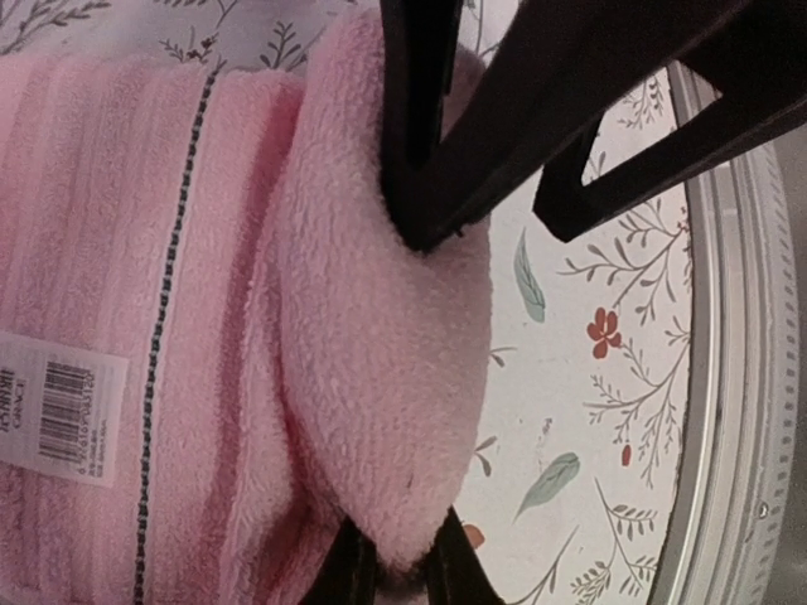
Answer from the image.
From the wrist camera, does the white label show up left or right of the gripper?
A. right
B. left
B
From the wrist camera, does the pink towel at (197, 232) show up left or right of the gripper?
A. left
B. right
A
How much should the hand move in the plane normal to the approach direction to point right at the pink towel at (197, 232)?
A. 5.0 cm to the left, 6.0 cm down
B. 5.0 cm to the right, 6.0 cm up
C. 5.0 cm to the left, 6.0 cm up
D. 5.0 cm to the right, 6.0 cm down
C
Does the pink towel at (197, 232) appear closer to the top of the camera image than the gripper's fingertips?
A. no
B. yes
B
